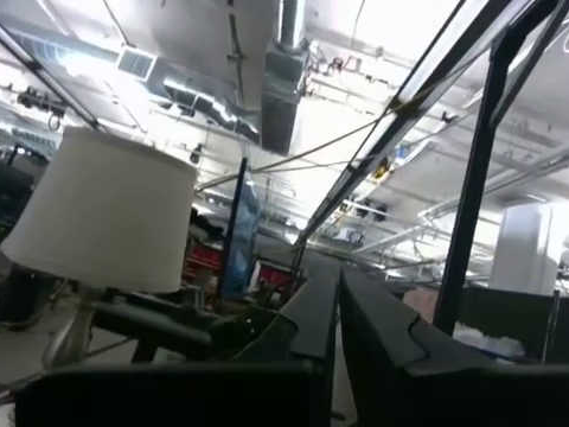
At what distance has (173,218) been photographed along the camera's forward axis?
60.4 cm

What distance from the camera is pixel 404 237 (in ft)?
18.914

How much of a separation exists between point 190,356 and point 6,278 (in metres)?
4.245

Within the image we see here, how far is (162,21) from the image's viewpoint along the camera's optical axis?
3650 millimetres

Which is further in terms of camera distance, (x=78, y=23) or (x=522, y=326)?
(x=78, y=23)

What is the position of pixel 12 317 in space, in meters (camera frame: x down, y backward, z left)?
(1.060, -4.009, 2.771)

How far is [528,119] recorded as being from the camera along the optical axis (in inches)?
128.65

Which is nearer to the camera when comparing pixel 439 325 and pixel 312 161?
pixel 439 325

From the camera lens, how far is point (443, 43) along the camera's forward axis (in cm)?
261.5

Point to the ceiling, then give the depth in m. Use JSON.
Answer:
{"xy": [362, 119], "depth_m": 3.955}

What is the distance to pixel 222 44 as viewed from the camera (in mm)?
3654

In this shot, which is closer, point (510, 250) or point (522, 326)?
point (522, 326)

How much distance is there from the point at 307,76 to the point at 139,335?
309.3 centimetres

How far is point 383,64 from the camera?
3244 mm

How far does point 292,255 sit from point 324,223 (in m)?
0.697

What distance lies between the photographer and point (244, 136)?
457.2cm

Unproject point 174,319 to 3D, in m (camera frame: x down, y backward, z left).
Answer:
(0.319, -1.166, 0.328)

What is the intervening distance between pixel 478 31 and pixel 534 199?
2.829 m
